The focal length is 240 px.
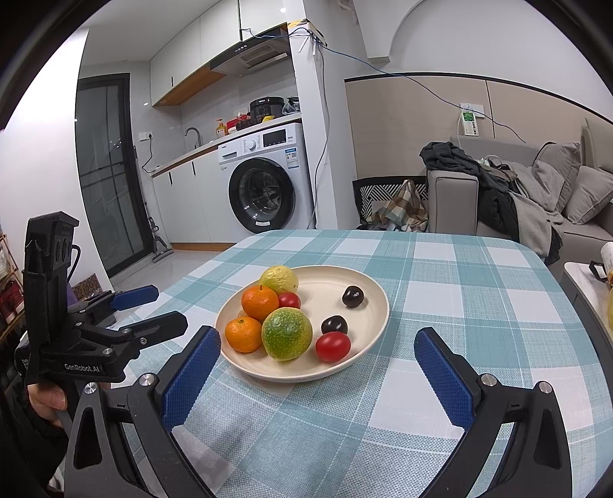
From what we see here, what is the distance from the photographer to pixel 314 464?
123mm

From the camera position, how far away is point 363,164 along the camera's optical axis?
1.583 meters

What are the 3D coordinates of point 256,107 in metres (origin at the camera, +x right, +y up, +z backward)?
(-0.441, 1.147, -1.380)

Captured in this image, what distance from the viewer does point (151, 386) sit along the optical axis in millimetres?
56

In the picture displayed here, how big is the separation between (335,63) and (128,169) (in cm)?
210.0

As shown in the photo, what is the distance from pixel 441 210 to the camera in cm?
82.7

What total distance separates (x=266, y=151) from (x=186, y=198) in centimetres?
104.0

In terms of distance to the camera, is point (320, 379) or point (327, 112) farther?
point (327, 112)

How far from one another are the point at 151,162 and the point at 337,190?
2026 millimetres

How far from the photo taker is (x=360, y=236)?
49.9cm

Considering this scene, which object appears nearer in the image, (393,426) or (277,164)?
(393,426)

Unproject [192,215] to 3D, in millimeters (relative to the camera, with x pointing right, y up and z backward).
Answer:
(-1101, 443, -1827)

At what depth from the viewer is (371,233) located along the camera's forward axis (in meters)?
0.510

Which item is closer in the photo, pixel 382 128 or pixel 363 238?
pixel 363 238

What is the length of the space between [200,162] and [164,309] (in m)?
1.601

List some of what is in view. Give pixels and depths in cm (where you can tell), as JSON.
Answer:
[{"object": "cream plate", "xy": [368, 317], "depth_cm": 25.6}, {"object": "washing machine", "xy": [268, 180]}, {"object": "table", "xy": [478, 291], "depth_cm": 26.5}, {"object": "grey sofa", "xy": [452, 199], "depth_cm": 78.3}]

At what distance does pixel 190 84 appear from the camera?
1477mm

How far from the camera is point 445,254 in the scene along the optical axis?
0.375 m
